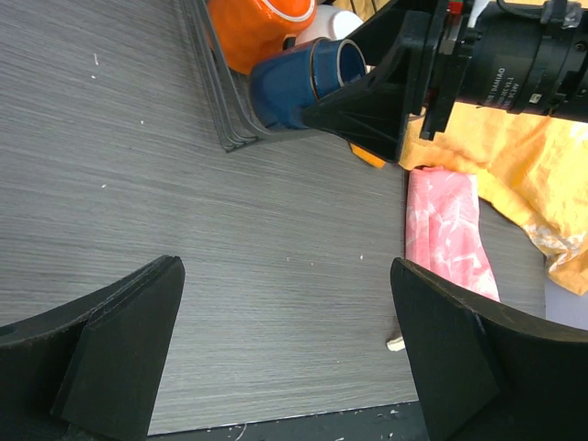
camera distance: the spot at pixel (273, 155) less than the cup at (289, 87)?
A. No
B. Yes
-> A. No
